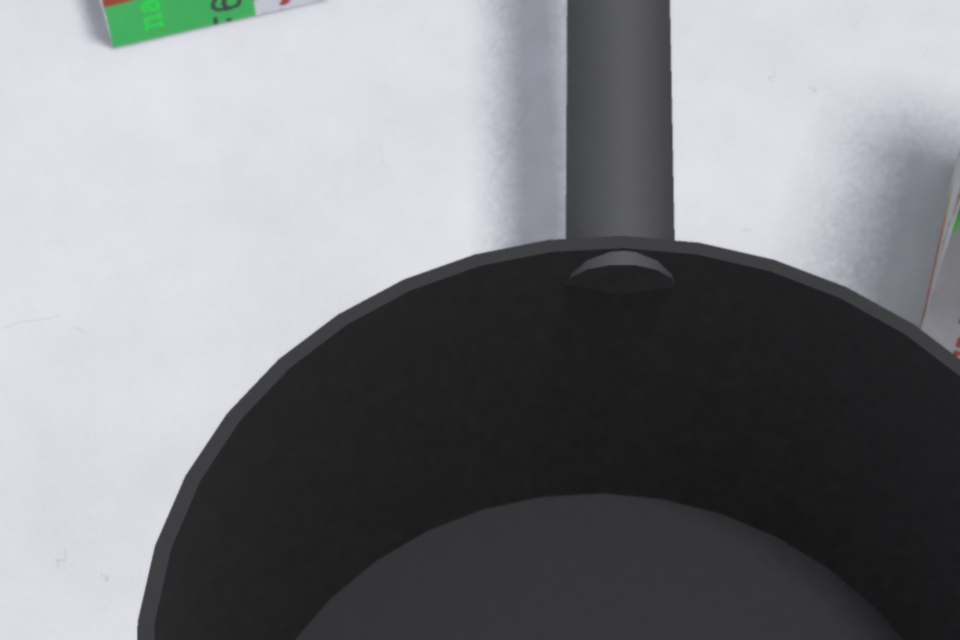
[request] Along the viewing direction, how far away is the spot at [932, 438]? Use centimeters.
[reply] About 39cm.
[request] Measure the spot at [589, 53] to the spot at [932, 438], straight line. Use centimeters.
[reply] About 10cm.
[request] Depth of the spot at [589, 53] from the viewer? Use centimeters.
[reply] About 41cm.
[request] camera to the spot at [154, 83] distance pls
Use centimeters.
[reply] About 54cm.
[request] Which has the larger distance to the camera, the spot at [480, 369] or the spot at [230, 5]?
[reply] The spot at [230, 5].
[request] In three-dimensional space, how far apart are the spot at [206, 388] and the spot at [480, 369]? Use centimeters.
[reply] About 10cm.
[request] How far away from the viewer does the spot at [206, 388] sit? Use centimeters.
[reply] About 49cm.
